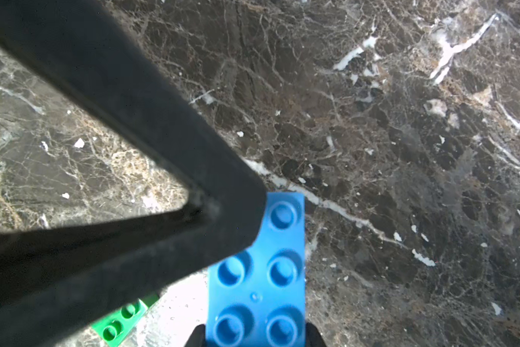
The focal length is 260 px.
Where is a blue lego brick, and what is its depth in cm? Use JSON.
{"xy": [255, 323], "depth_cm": 7.9}
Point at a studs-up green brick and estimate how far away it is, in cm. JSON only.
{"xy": [113, 327], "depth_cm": 15.5}
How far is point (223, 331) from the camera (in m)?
0.08
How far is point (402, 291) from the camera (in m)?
0.18
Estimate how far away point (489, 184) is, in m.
0.18
